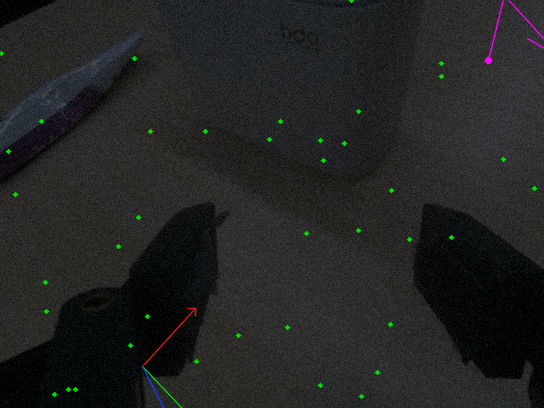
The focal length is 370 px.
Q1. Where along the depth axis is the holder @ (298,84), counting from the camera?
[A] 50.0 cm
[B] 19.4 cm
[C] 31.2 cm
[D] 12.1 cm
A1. [B] 19.4 cm

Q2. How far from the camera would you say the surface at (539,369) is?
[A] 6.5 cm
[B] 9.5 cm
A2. [A] 6.5 cm

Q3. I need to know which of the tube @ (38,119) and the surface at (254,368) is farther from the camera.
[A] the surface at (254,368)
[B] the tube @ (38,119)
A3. [B] the tube @ (38,119)

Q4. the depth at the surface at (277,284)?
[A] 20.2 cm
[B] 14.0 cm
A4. [A] 20.2 cm

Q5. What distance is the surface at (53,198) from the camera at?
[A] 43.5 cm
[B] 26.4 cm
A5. [B] 26.4 cm

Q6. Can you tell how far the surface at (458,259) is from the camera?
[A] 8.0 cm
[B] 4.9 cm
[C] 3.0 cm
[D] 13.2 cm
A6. [A] 8.0 cm

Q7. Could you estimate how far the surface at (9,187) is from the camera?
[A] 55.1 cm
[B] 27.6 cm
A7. [B] 27.6 cm

